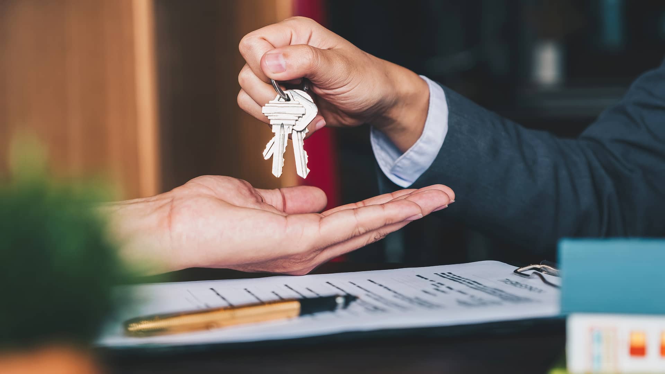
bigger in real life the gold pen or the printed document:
The printed document.
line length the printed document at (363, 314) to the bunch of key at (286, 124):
187 mm.
